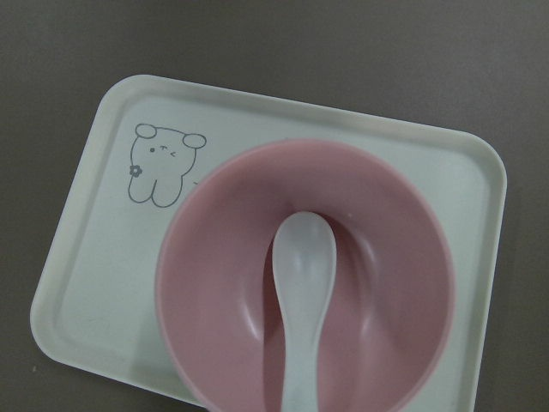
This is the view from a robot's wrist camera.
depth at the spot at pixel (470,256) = 0.271 m.
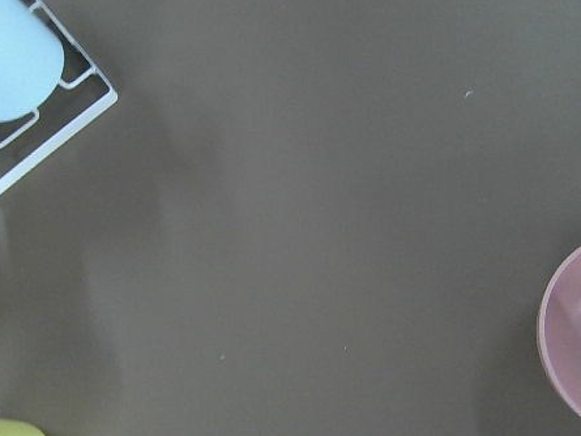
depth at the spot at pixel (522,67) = 0.474 m.
